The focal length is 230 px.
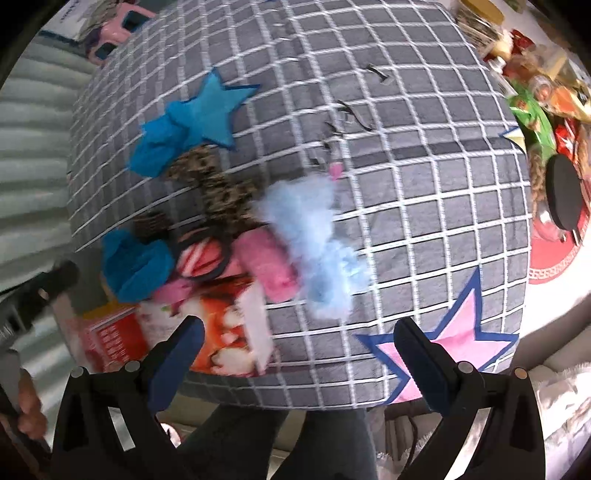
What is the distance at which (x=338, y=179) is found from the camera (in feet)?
0.671

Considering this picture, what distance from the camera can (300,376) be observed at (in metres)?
0.245

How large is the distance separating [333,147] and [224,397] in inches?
13.86

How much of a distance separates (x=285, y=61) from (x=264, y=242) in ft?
0.674

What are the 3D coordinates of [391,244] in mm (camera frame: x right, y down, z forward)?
(90, -7, 207)

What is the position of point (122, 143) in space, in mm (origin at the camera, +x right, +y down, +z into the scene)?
(-272, -168, 249)

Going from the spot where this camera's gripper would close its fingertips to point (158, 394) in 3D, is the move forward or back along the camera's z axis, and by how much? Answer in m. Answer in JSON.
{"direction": "back", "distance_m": 0.072}

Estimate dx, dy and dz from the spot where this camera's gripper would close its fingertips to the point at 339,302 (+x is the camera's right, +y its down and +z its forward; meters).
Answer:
(0.034, 0.006, 0.054)

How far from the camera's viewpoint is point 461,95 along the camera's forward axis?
157 mm

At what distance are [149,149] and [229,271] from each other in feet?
0.510

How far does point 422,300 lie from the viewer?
0.209 metres

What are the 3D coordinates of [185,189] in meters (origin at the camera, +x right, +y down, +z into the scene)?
(-0.132, -0.073, 0.240)

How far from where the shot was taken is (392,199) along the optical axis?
0.199m

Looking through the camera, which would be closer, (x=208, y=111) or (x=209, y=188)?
(x=209, y=188)

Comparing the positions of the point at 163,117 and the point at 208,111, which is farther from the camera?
the point at 208,111

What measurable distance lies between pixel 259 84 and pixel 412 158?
0.180m

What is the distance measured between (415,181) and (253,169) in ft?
0.528

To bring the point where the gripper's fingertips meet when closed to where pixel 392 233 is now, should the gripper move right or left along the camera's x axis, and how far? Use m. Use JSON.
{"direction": "right", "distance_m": 0.090}

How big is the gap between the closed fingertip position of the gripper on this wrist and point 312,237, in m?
0.068

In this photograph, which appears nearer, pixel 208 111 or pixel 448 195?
pixel 448 195

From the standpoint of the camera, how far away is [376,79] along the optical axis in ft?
0.581

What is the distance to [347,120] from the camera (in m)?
0.193

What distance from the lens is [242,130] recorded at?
0.216 m

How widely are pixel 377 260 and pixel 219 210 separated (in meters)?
0.154

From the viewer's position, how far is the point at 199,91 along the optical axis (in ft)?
0.705
